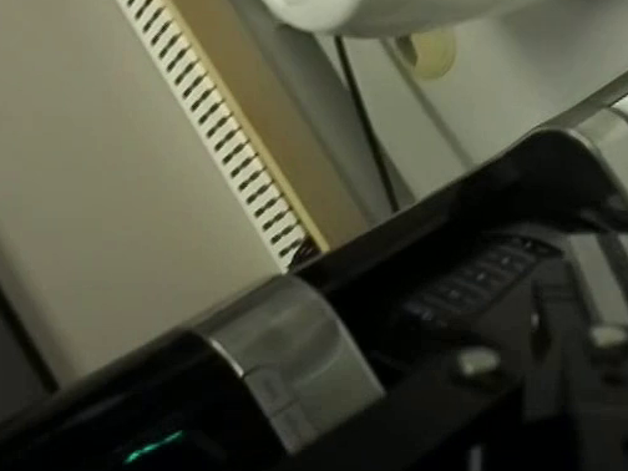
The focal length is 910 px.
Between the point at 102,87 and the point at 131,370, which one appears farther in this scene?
the point at 102,87

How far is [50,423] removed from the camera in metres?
0.298

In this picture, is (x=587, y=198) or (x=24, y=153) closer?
(x=587, y=198)

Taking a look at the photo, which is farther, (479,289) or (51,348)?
(51,348)

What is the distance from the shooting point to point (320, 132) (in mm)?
644

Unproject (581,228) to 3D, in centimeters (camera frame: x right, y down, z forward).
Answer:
(13.9, -0.3, 46.4)

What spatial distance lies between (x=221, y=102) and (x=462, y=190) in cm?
20.8

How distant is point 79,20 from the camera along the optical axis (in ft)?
2.295

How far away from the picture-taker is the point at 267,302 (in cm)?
35.3

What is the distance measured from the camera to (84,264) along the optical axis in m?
0.684

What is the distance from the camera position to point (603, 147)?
0.448 m

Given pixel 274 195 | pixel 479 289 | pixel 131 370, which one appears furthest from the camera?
pixel 274 195

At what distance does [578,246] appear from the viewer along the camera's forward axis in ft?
0.529

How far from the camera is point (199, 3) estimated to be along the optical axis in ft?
2.066

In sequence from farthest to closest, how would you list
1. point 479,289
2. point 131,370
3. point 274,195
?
point 274,195
point 479,289
point 131,370

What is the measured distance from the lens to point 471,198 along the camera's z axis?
48.8 cm

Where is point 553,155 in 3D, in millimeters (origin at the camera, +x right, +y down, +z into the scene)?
(126, -42, 469)

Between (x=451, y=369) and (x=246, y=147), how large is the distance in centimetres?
51.1

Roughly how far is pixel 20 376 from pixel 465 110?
0.368 metres

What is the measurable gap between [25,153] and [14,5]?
10.9 cm

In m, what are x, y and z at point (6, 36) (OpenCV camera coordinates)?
(-0.219, -0.144, 0.695)

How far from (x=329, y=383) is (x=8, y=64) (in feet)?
1.497
